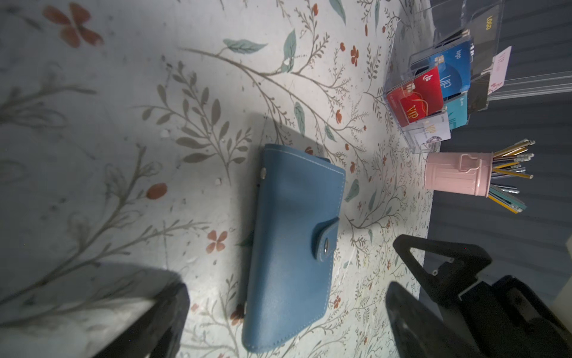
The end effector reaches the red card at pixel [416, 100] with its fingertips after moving 173 mm to the right, 57 mm up and 215 mm forward.
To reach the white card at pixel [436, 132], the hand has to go right.
